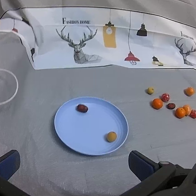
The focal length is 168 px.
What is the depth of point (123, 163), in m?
0.39
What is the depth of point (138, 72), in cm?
67.4
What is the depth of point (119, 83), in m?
0.61
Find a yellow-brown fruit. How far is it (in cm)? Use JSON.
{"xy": [111, 136], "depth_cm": 42.5}
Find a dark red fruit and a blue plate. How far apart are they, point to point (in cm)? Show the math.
Dark red fruit: at (82, 108), depth ≈ 48.8 cm
Blue plate: at (80, 141), depth ≈ 42.5 cm
Offset in the image plane ≈ 8.7 cm
Depth offset = 48.8 - 42.5 = 6.3 cm
Straight-line distance = √(offset in the image plane² + depth offset²) = √(8.7² + 6.3²) = 10.7 cm
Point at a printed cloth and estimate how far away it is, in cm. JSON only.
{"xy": [114, 46], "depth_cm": 73.6}
